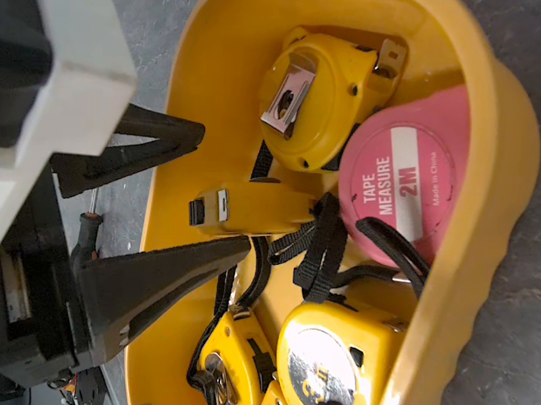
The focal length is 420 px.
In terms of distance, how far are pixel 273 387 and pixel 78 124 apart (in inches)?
6.61

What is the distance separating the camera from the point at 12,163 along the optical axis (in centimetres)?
9.9

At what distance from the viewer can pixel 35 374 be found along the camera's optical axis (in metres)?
0.142

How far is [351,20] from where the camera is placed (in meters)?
0.181

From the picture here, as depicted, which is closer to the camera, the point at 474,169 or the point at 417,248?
the point at 474,169

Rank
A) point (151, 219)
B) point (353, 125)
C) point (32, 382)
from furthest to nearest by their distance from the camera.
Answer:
point (151, 219) → point (353, 125) → point (32, 382)

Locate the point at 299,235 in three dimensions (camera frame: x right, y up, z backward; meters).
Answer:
(0.013, -0.015, -0.207)

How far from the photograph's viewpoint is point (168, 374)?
26.7 centimetres

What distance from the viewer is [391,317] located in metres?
0.180

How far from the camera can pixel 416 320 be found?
118mm

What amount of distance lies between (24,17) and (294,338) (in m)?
0.159

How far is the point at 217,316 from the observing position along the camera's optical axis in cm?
26.5

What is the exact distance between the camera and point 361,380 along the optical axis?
170 mm

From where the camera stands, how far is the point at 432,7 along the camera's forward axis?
10.9 cm

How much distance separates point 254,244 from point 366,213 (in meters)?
0.084

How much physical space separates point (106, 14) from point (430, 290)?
4.18 inches

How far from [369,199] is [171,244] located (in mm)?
118

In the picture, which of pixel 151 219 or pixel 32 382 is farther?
pixel 151 219

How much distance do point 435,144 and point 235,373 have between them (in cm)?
16.0

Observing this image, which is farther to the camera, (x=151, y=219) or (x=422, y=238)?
(x=151, y=219)

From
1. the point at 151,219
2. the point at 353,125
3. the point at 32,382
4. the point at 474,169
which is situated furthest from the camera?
the point at 151,219

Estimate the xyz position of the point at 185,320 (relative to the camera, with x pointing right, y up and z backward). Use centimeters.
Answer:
(-5.6, -7.0, -26.6)

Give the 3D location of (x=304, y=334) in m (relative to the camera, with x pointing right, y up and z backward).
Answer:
(0.014, -0.055, -0.191)
